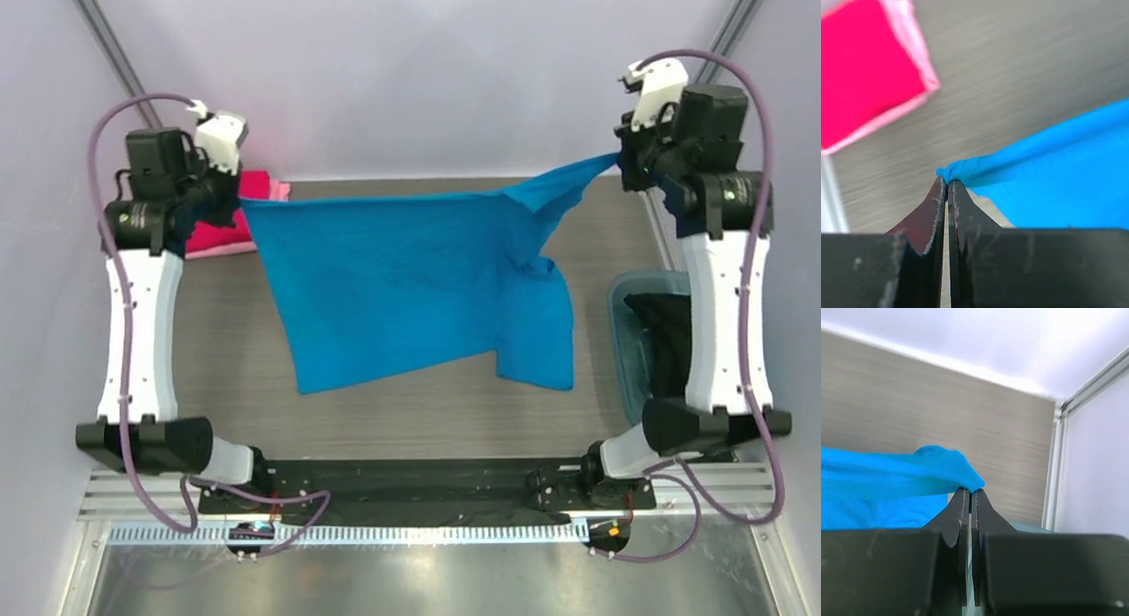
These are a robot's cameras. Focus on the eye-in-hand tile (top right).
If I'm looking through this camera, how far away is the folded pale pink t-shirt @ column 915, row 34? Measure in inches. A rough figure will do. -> approx. 20 in
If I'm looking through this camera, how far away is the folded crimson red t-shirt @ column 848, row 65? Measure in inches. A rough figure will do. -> approx. 19 in
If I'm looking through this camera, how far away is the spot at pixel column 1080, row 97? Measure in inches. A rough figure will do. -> approx. 19 in
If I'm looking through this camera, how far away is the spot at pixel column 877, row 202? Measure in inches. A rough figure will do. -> approx. 20 in
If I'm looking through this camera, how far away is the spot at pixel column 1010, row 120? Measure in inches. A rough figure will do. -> approx. 19 in
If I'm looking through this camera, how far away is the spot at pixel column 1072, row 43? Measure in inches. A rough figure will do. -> approx. 19 in
